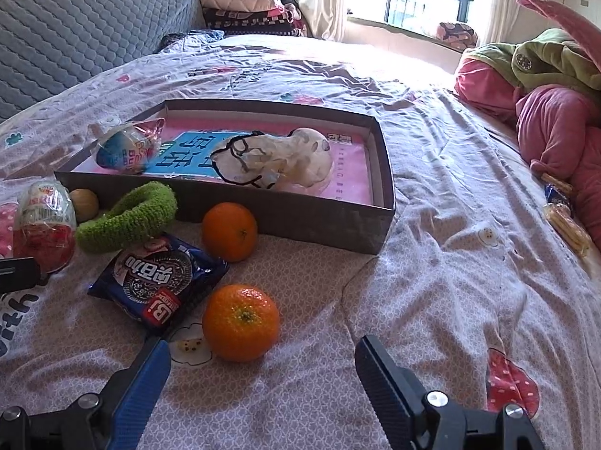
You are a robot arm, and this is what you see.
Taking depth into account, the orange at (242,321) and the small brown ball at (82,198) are 18.2 cm apart.
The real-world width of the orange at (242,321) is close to 3.9 cm.
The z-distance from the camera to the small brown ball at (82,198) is 21.2 cm.
